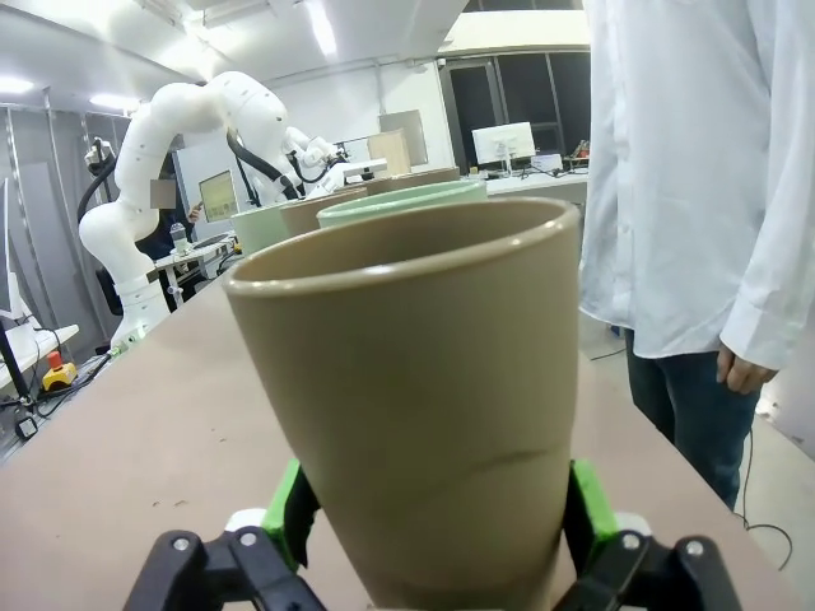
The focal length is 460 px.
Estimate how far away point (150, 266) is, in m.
0.963
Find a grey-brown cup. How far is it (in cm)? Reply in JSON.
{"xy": [411, 336], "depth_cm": 6.2}
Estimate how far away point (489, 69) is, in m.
5.534
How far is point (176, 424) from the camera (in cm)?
38.1
